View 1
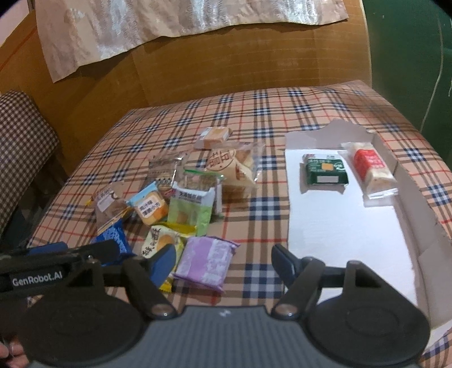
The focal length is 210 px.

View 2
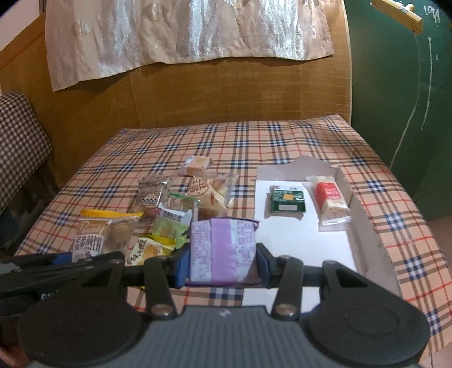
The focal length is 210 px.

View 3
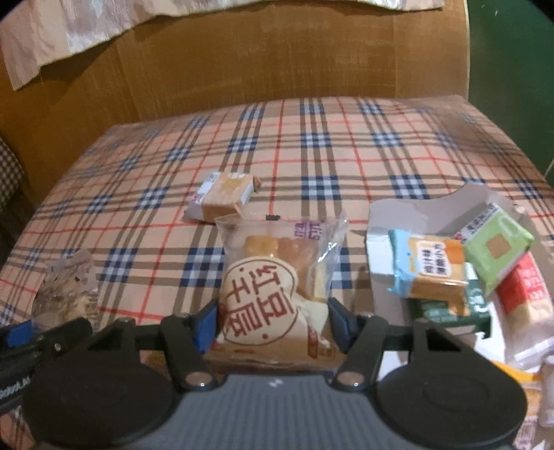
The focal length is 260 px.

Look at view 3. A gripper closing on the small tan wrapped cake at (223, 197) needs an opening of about sixty millimetres.
